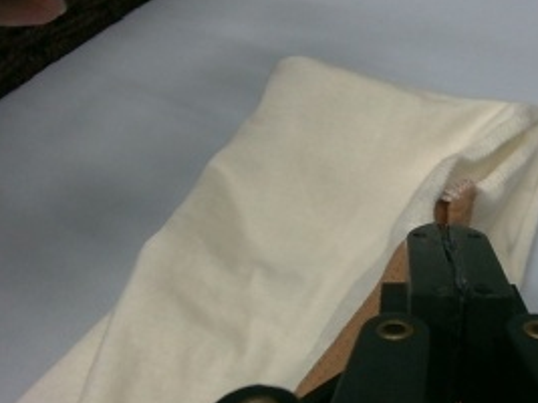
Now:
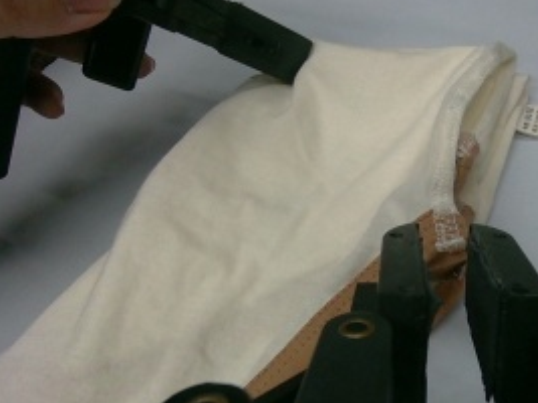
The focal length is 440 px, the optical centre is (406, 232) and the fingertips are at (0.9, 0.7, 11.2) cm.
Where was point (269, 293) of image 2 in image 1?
[284, 376]
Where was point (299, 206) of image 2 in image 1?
[312, 274]
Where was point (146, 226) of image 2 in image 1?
[145, 299]
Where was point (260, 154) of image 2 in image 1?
[267, 214]
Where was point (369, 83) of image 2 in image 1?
[389, 130]
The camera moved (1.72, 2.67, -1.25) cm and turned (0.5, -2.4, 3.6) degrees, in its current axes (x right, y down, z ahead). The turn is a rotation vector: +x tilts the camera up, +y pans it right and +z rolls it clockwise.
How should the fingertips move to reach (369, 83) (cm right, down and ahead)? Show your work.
Match in image 1: (389, 130)
Lens distortion: small
Corrected for the turn = (389, 130) rotated by (-0.5, 2.4, -3.6) degrees = (401, 135)
Shift in y = 135 - 83 = 52 px
Pixels from centre = 135 - 232 = -97 px
Depth = (focal length × move down - pixels from centre × move ahead) / shift = (440 × 2.67 - (-97) × (-1.25)) / 52 = (1174.8 - 121.25) / 52 = 1053.55 / 52 = 20.3 cm
Right of the camera = (x - centre x) × depth / focal length = (369 - 406) × 20.3 / 440 = -1.7 cm
Down from the camera = (y - centre y) × depth / focal length = (83 - 232) × 20.3 / 440 = -6.9 cm
From the fingertips = (right, down, depth) - fingertips = (-1.7, -6.9, 20.3) - (0.9, 0.7, 11.2) = (-2.6, -7.6, 9.1) cm
If I closed now, would that point be between the fingertips? no
